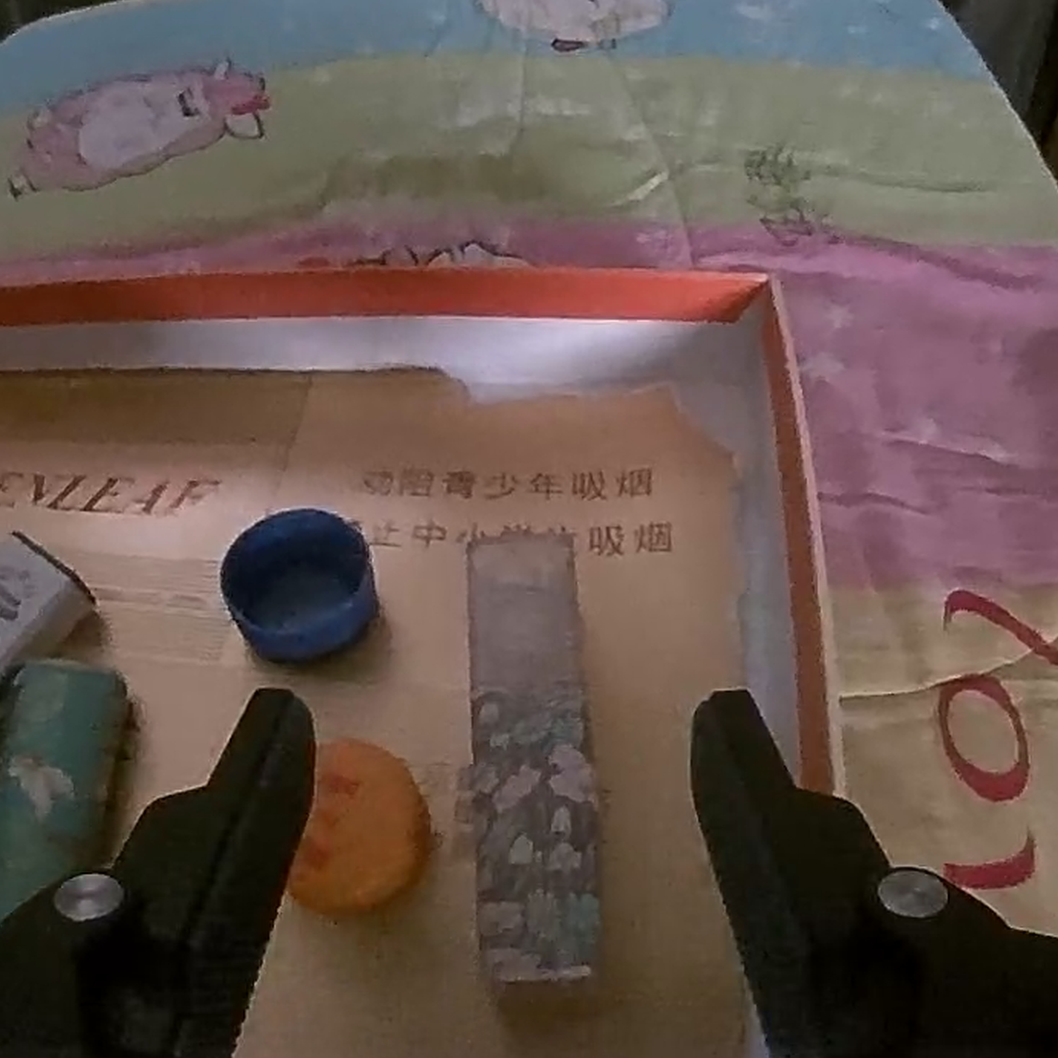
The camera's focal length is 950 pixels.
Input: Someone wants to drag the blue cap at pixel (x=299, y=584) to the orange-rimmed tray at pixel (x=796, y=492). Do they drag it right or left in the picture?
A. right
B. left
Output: A
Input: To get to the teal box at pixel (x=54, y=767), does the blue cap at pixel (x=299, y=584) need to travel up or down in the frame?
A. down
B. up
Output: A
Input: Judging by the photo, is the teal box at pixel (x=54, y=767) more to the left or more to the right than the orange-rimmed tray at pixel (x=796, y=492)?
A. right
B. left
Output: B
